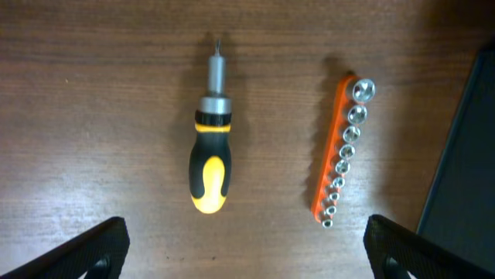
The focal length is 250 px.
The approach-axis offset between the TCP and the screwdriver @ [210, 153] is 7.3 cm.
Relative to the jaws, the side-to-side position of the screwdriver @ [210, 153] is 2.4 cm to the left.
